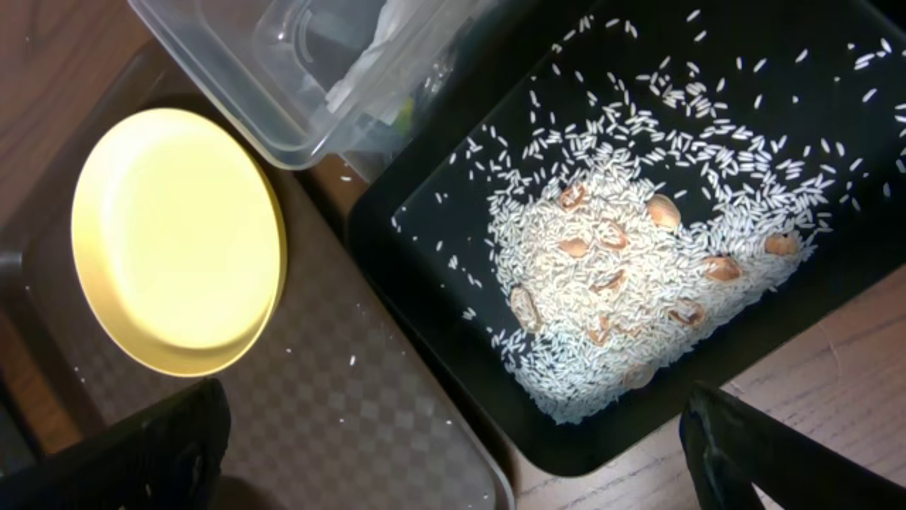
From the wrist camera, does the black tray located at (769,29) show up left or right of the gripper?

To line up with the black tray located at (769,29), the gripper must shift right.

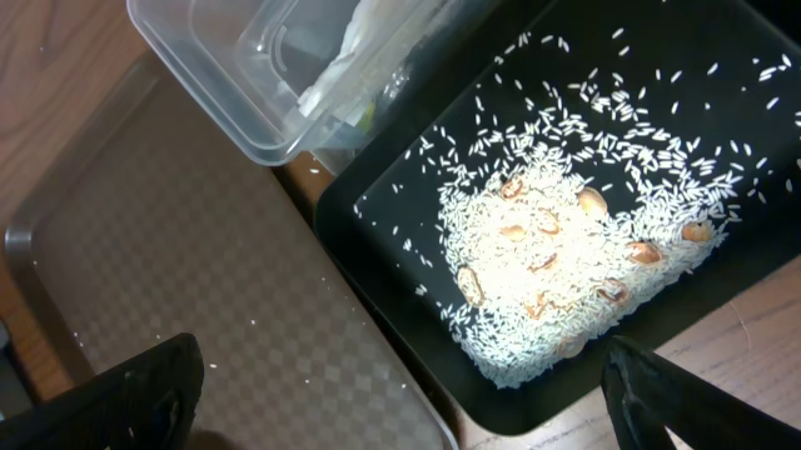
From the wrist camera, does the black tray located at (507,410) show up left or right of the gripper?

To line up with the black tray located at (507,410), the gripper must shift right.

